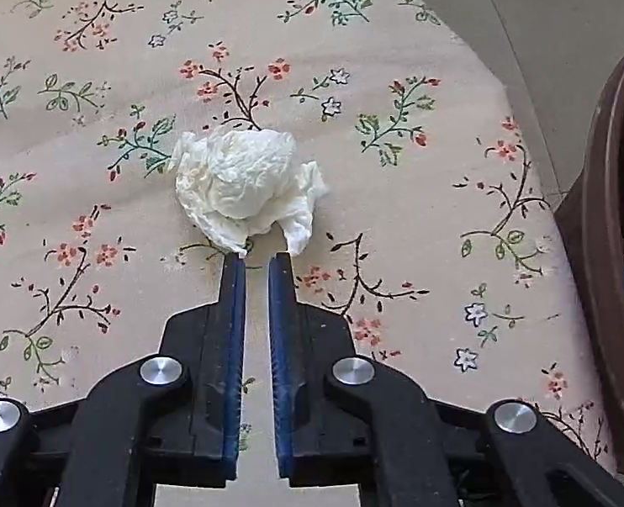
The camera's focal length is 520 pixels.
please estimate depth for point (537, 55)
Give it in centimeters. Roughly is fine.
54 centimeters
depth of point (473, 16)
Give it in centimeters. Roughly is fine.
56 centimeters
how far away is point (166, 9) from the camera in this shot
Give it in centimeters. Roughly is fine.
26 centimeters
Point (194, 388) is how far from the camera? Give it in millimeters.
78 millimeters
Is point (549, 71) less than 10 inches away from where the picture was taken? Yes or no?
no
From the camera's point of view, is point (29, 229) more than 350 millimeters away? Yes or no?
no
